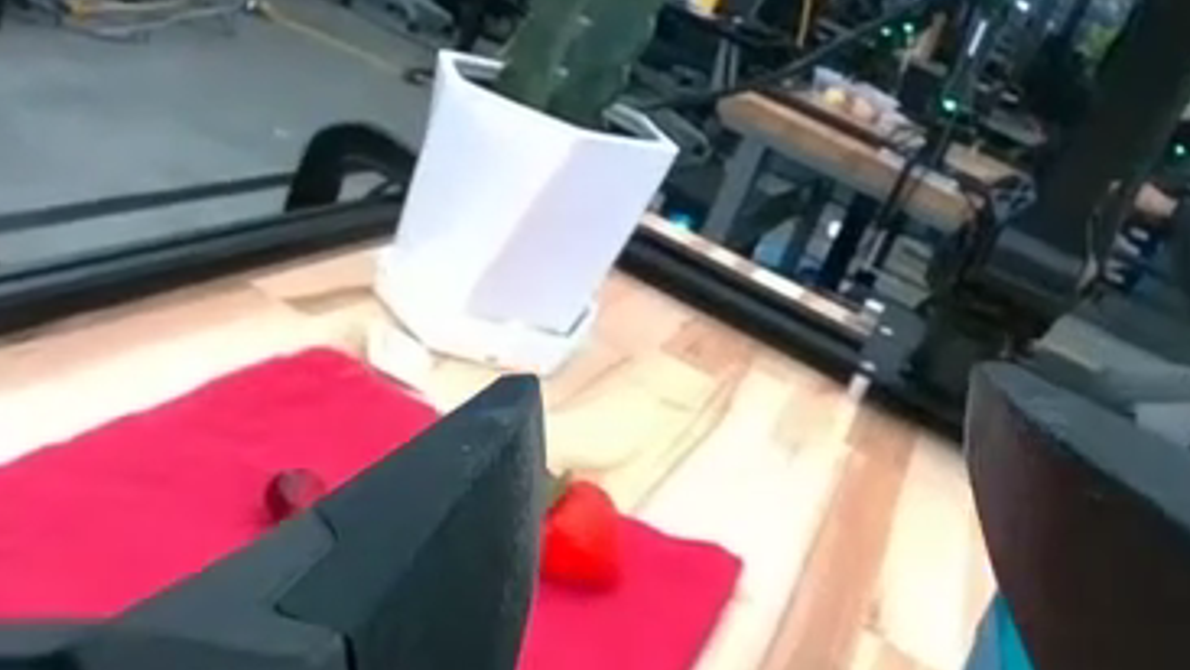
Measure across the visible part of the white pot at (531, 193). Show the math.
Actual size ~ 11.6 cm
Opposite edges: (412, 187), (614, 259)
Apparent size = sqrt((614 - 412)**2 + (259 - 187)**2) = 214 px
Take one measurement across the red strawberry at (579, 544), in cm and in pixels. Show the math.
Actual size ~ 4.0 cm
Opposite edges: (577, 587), (583, 483)
Apparent size = sqrt((583 - 577)**2 + (587 - 483)**2) = 104 px
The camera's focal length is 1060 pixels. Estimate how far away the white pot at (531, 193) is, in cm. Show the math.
Distance from the camera = focal length * actual size / apparent size = 1060 * 11.6 / 214 = 57.5 cm
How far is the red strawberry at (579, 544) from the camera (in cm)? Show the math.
Distance from the camera = focal length * actual size / apparent size = 1060 * 4.0 / 104 = 40.8 cm
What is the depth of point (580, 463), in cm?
51.9
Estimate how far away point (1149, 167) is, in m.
0.652
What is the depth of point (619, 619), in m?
0.410
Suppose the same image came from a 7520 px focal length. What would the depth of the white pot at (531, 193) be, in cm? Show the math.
Distance from the camera = focal length * actual size / apparent size = 7520 * 11.6 / 214 = 407.6 cm
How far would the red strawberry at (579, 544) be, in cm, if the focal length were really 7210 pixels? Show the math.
Distance from the camera = focal length * actual size / apparent size = 7210 * 4.0 / 104 = 277.3 cm
